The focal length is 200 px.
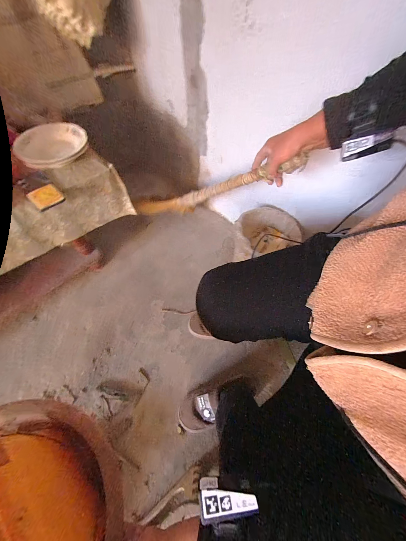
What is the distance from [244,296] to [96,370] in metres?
0.68

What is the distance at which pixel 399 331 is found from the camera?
0.577 feet

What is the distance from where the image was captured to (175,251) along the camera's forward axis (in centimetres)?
107.7

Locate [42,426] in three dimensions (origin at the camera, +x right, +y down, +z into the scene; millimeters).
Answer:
(-298, 291, 379)

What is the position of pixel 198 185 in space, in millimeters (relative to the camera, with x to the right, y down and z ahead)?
(-25, -503, 1201)

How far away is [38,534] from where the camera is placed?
230 mm

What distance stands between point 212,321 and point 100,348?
0.60 meters

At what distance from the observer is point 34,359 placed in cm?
82.7

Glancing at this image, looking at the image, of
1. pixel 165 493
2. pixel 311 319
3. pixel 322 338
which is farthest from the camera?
pixel 165 493

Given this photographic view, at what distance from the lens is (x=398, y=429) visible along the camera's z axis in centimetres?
18.2

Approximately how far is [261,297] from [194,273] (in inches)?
22.35

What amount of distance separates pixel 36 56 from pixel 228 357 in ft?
4.89

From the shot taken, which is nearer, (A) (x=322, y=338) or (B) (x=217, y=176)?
(A) (x=322, y=338)

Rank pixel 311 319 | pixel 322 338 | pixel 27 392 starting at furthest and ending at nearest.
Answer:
1. pixel 27 392
2. pixel 311 319
3. pixel 322 338

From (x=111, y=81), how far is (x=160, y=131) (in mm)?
315

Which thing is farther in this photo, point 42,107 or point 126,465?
point 42,107

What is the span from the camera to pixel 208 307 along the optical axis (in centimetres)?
46.7

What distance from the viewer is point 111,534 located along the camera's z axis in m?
0.30

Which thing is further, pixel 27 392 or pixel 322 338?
pixel 27 392

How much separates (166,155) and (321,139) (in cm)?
103.0

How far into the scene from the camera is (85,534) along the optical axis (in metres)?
0.28

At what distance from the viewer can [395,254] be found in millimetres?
206

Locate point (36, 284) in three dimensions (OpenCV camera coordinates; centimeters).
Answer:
(-70.5, 5.7, 86.1)
